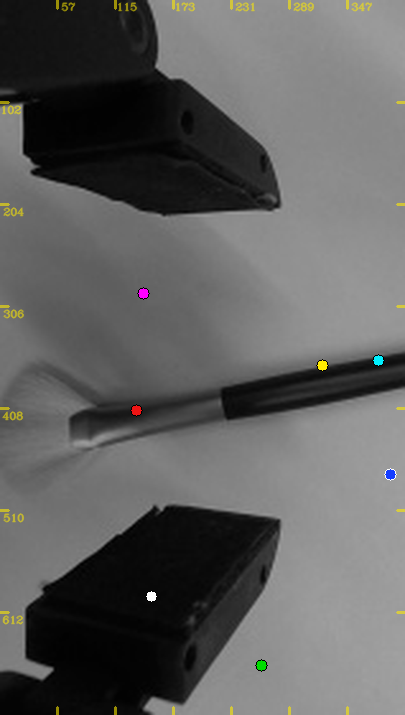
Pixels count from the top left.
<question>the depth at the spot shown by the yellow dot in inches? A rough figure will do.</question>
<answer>5 inches.</answer>
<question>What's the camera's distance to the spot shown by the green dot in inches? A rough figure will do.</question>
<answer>5 inches.</answer>
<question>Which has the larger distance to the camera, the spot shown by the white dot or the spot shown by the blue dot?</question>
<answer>The spot shown by the blue dot.</answer>
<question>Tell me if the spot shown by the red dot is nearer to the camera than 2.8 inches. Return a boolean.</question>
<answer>False</answer>
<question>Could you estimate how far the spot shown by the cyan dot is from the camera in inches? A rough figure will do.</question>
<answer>5 inches.</answer>
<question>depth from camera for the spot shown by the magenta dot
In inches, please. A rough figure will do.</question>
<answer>5 inches.</answer>
